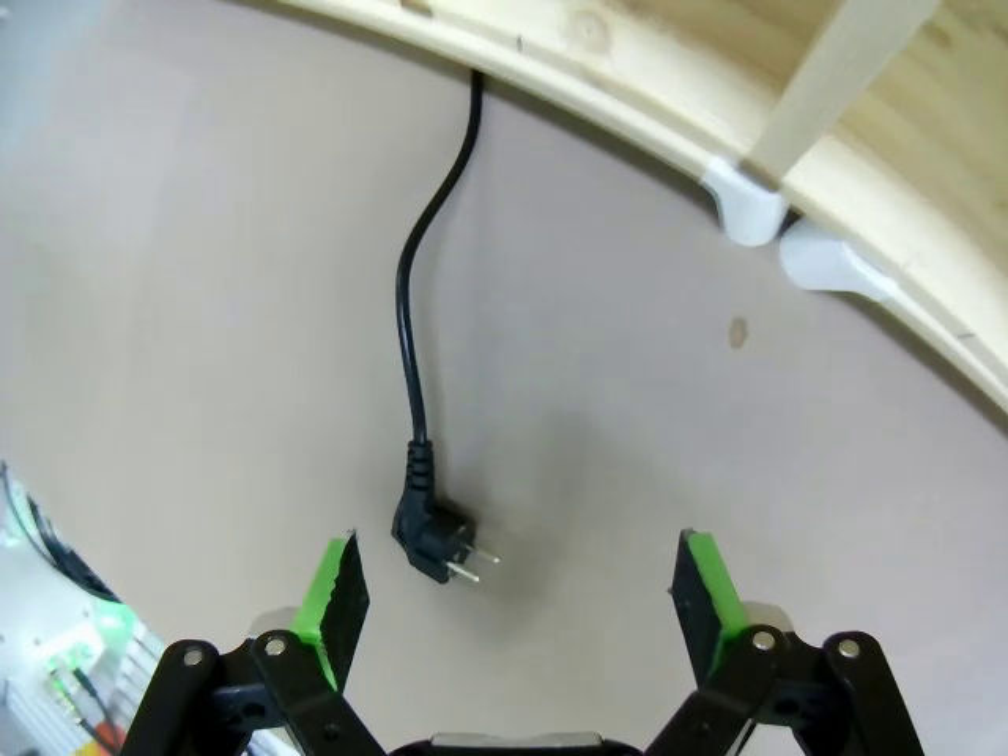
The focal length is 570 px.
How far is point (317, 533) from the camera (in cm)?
29.8
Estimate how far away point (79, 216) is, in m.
0.327
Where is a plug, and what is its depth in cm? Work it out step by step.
Position in the image: (435, 536)
Endpoints: (397, 539), (451, 507)
Span in pixels = sqrt((451 - 397)**2 + (539 - 507)**2) = 63 px
Actual span ~ 3.1 cm
Distance = focal length * actual span / span in pixels = 570 * 3.1 / 63 = 28.0 cm
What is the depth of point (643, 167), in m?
0.282
